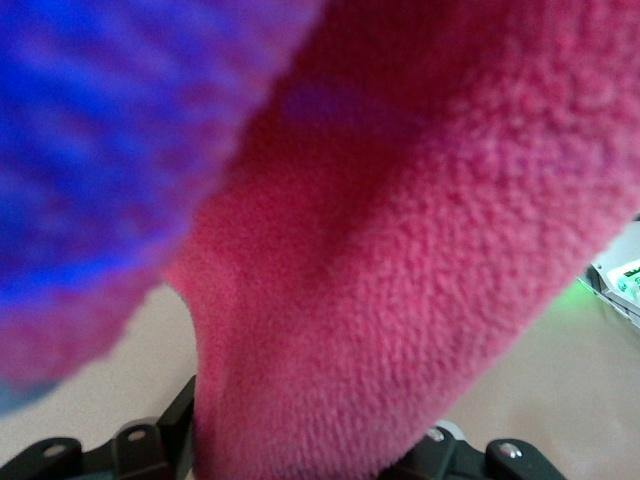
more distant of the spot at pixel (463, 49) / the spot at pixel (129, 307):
the spot at pixel (129, 307)
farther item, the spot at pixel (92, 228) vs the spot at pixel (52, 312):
the spot at pixel (52, 312)
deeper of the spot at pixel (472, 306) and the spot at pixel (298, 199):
the spot at pixel (298, 199)
